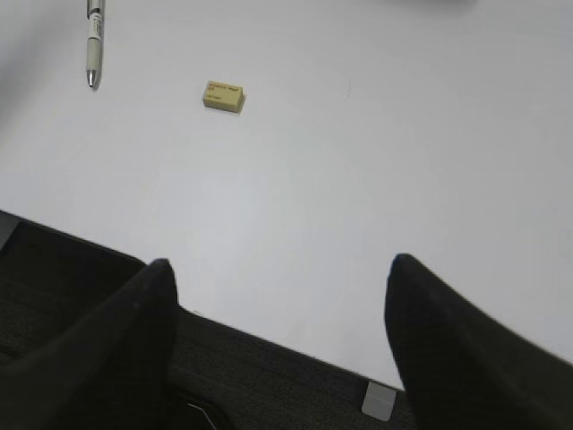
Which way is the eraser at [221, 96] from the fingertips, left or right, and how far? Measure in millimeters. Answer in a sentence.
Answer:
I need to move sideways to line up with the eraser at [221, 96], and the move is 49 mm to the left.
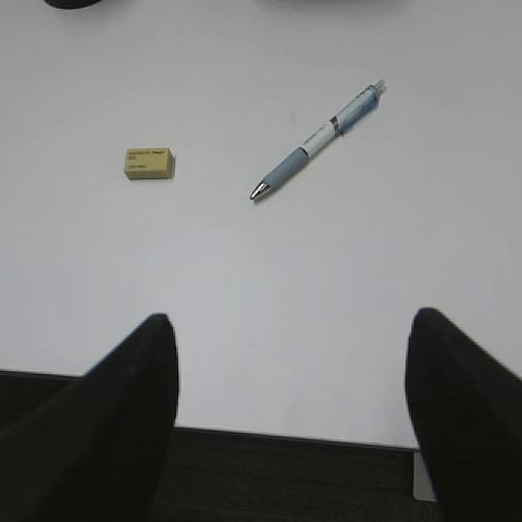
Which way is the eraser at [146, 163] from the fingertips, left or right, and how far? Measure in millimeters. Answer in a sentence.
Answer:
I need to move sideways to line up with the eraser at [146, 163], and the move is 103 mm to the left.
